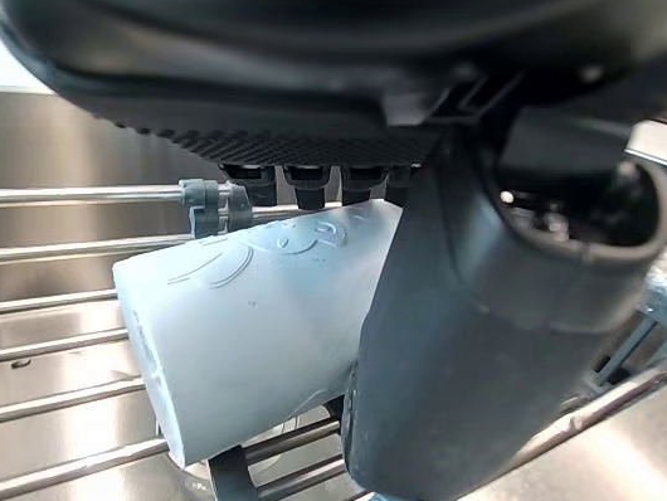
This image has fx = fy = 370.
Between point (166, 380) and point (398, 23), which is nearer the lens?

point (398, 23)

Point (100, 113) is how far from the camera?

5.6 centimeters

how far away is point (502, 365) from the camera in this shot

5.3 centimeters

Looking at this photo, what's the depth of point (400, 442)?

6.9 centimeters

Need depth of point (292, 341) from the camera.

8.4 centimeters

